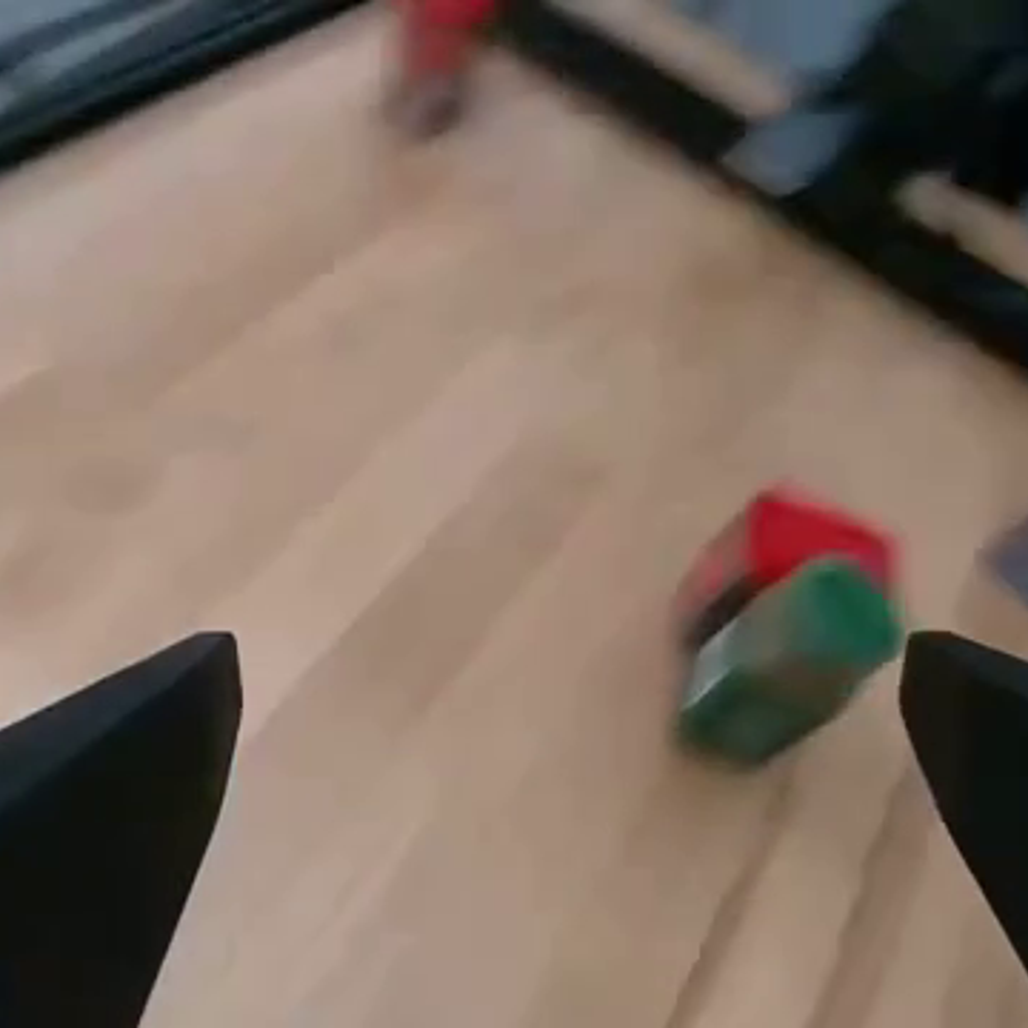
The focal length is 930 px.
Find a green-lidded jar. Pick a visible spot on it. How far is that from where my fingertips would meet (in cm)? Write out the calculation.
Where the fingertips would meet: at (564, 684), depth ≈ 11.0 cm
Green-lidded jar: at (786, 661), depth ≈ 32.5 cm
Ahead = object depth - fingertip depth = 32.5 - 11.0 = 21.5 cm
Right of the fingertips ≈ 9.8 cm
Down from the fingertips ≈ 2.9 cm
Distance = √(ahead² + right² + down²) = √(21.5² + 9.8² + 2.9²) = 23.8 cm
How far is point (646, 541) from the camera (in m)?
0.456
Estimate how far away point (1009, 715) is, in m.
0.086
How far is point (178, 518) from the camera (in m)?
0.397
